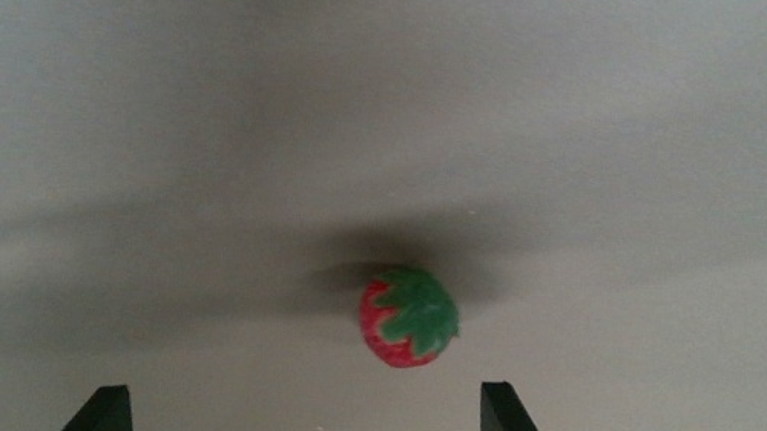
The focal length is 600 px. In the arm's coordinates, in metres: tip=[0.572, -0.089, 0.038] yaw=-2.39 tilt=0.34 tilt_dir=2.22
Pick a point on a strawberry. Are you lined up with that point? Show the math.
Strawberry: at (408, 315)
Going straight down, the gripper lands at: (318, 287)
Gap right in the image ≈ 0.030 m
Gap up in the image ≈ 0.004 m
Image right, in the arm's axes = (cos(yaw), sin(yaw)) = (cos(-2.39), sin(-2.39)) = (-0.731, -0.683)
Image up, in the arm's axes = (-sin(yaw), cos(yaw)) = (0.683, -0.731)
Move = gap right · image right + gap up · image up = 0.030 · (-0.731, -0.683) + 0.004 · (0.683, -0.731) = (-0.019, -0.023) m
Target = tip + move = (0.572, -0.089) + (-0.019, -0.023) = (0.553, -0.112) m
Length of the move = √((-0.019)² + (-0.023)²) = 0.030 m
Lined up (within 0.02 m)? 0.030 ≥ 0.02, so no
